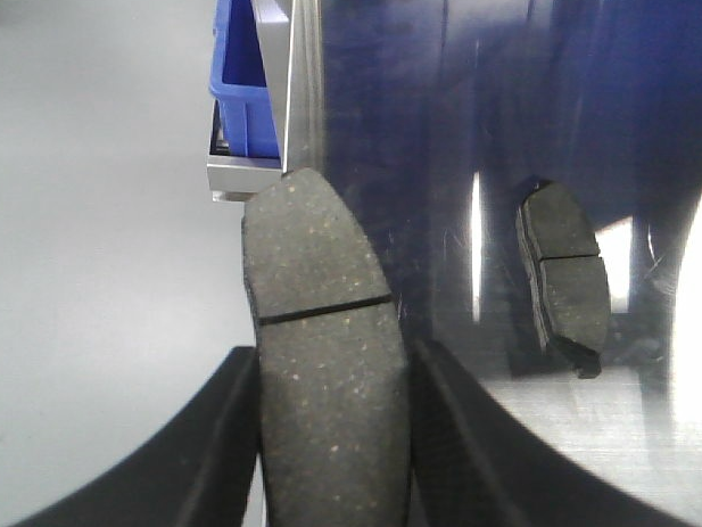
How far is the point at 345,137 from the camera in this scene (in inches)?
14.28

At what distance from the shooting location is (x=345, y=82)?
0.384m

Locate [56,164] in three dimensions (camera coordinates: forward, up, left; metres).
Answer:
(1.238, 0.220, 0.654)

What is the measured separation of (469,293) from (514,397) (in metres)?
0.059

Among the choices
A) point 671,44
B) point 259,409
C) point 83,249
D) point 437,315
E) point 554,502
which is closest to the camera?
point 554,502

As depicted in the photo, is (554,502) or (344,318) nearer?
(554,502)

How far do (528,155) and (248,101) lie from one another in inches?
22.07

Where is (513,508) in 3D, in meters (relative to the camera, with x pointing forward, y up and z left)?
(0.066, -0.028, -0.018)

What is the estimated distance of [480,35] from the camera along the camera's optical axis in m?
0.405

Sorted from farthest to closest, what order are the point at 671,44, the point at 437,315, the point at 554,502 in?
the point at 671,44 → the point at 437,315 → the point at 554,502

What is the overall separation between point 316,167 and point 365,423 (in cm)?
25.9

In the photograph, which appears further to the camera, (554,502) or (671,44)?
(671,44)

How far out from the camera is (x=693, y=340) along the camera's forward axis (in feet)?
0.994

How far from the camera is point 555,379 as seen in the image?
0.293 m

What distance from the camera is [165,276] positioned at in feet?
3.758

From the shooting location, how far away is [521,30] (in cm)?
40.8

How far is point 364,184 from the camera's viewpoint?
1.134ft

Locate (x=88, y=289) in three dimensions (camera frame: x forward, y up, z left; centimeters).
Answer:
(112.8, -5.2, 52.7)

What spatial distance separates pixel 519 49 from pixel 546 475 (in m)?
0.381

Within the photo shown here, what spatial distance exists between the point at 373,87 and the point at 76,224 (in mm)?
995

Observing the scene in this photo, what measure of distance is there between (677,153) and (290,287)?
0.330 m

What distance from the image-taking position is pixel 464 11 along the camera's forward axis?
41.6 centimetres

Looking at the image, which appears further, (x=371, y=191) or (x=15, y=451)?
(x=15, y=451)
